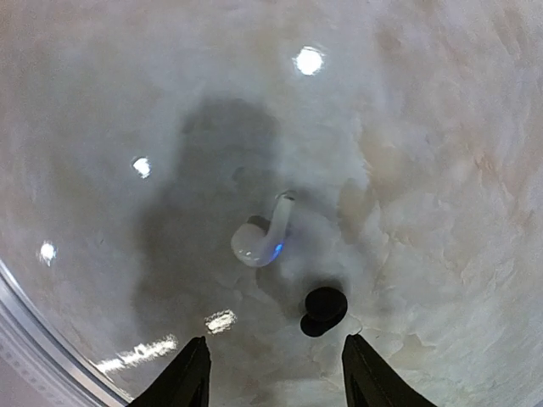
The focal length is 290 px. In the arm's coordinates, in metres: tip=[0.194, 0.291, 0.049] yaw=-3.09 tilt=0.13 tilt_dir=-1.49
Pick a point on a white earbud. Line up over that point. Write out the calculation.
White earbud: pixel (257, 248)
Going straight down, the gripper lands at: (275, 289)
Error right in the picture ≈ -0.007 m
Error up in the picture ≈ 0.022 m
Picture right, in the arm's axes = (cos(yaw), sin(yaw)) = (cos(-3.09), sin(-3.09)) = (-0.999, -0.052)
Picture up, in the arm's axes = (-sin(yaw), cos(yaw)) = (0.052, -0.999)
Move = error right × picture right + error up × picture up = -0.007 × (-0.999, -0.052) + 0.022 × (0.052, -0.999) = (0.008, -0.022) m
Goal = tip + move = (0.194, 0.291) + (0.008, -0.022) = (0.202, 0.269) m
Length of the move = √(0.008² + (-0.022)²) = 0.023 m
Lined up before moving (within 0.02 m)? 0.023 ≥ 0.02, so no
